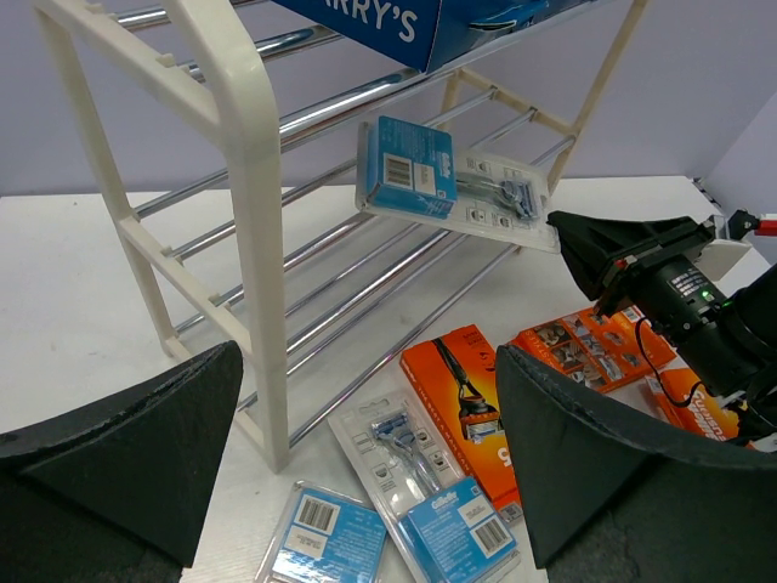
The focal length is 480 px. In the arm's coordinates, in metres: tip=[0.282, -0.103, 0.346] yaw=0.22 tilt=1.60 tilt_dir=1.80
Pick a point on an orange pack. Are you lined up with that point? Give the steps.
Orange pack: at (449, 369)
Where the gripper would land if lowered straight down: (323, 569)
Error right in the image ≈ 0.115 m
Error up in the image ≈ 0.196 m
Image right, in the arm's axes = (cos(yaw), sin(yaw)) = (cos(0.22), sin(0.22)) = (0.976, 0.218)
Image up, in the arm's axes = (-sin(yaw), cos(yaw)) = (-0.218, 0.976)
Move = error right × image right + error up × image up = 0.115 × (0.976, 0.218) + 0.196 × (-0.218, 0.976) = (0.070, 0.216) m
New position = tip + move = (0.282, -0.103) + (0.070, 0.216) = (0.352, 0.113) m
Length of the move = √(0.070² + 0.216²) = 0.227 m
Lined up (within 0.02 m)? 0.227 ≥ 0.02, so no
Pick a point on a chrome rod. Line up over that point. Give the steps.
Chrome rod: at (357, 383)
Where the gripper would land if lowered straight down: (323, 569)
Error right in the image ≈ 0.018 m
Error up in the image ≈ 0.182 m
Image right, in the arm's axes = (cos(yaw), sin(yaw)) = (cos(0.22), sin(0.22)) = (0.976, 0.218)
Image up, in the arm's axes = (-sin(yaw), cos(yaw)) = (-0.218, 0.976)
Move = error right × image right + error up × image up = 0.018 × (0.976, 0.218) + 0.182 × (-0.218, 0.976) = (-0.022, 0.182) m
New position = tip + move = (0.282, -0.103) + (-0.022, 0.182) = (0.260, 0.079) m
Length of the move = √((-0.022)² + 0.182²) = 0.183 m
Already lined up (within 0.02 m)? 0.183 ≥ 0.02, so no
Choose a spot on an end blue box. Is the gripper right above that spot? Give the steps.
End blue box: at (410, 179)
Where the gripper would land if lowered straight down: (323, 569)
Error right in the image ≈ 0.036 m
Error up in the image ≈ 0.243 m
Image right, in the arm's axes = (cos(yaw), sin(yaw)) = (cos(0.22), sin(0.22)) = (0.976, 0.218)
Image up, in the arm's axes = (-sin(yaw), cos(yaw)) = (-0.218, 0.976)
Move = error right × image right + error up × image up = 0.036 × (0.976, 0.218) + 0.243 × (-0.218, 0.976) = (-0.018, 0.245) m
New position = tip + move = (0.282, -0.103) + (-0.018, 0.245) = (0.264, 0.142) m
Length of the move = √((-0.018)² + 0.245²) = 0.246 m
Lined up (within 0.02 m)? 0.246 ≥ 0.02, so no
